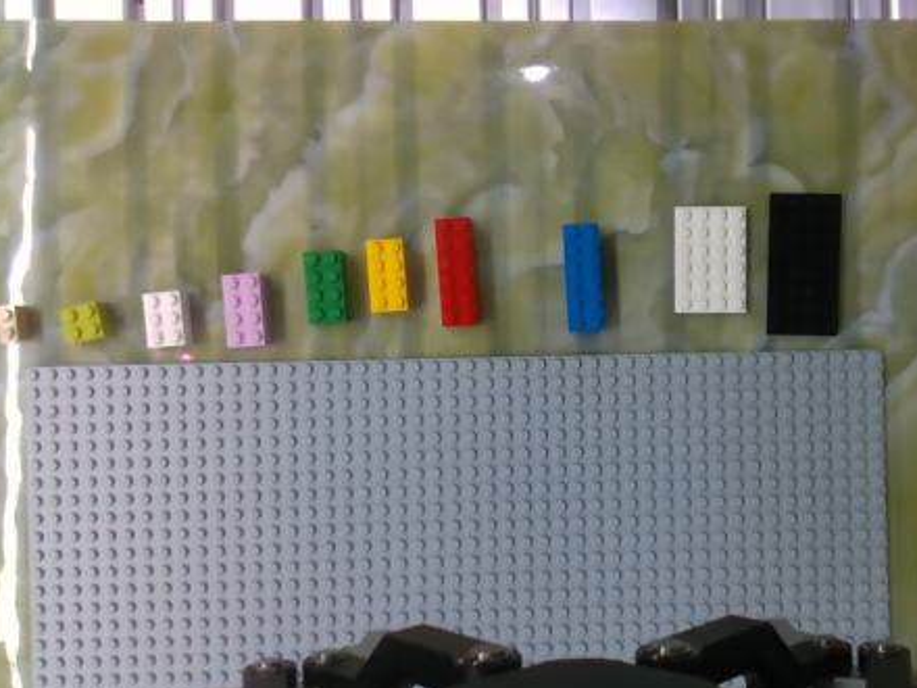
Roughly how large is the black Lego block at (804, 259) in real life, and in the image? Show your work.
Physical span ~ 6.3 cm
Endpoints: (803, 335), (806, 195)
Apparent span = sqrt((806 - 803)**2 + (335 - 195)**2) = 140 px
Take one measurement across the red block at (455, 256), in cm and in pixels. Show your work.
Physical span ~ 4.6 cm
Endpoints: (453, 220), (461, 324)
Apparent span = sqrt((461 - 453)**2 + (324 - 220)**2) = 104 px
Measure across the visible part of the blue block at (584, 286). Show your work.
Physical span ~ 4.7 cm
Endpoints: (580, 223), (587, 329)
Apparent span = sqrt((587 - 580)**2 + (329 - 223)**2) = 106 px
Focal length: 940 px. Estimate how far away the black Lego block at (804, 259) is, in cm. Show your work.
Distance = focal length * physical span / apparent span = 940 * 6.3 / 140 = 42.3 cm
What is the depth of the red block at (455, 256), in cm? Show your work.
Distance = focal length * physical span / apparent span = 940 * 4.6 / 104 = 41.6 cm
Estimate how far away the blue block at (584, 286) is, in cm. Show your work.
Distance = focal length * physical span / apparent span = 940 * 4.7 / 106 = 41.7 cm
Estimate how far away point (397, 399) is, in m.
0.42
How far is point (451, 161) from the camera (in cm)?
42.3
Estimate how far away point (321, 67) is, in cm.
42.1
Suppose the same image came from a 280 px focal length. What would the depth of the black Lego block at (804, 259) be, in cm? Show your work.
Distance = focal length * physical span / apparent span = 280 * 6.3 / 140 = 12.6 cm
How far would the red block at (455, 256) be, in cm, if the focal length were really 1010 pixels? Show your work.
Distance = focal length * physical span / apparent span = 1010 * 4.6 / 104 = 44.7 cm
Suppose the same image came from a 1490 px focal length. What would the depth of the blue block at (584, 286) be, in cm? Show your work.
Distance = focal length * physical span / apparent span = 1490 * 4.7 / 106 = 66.1 cm
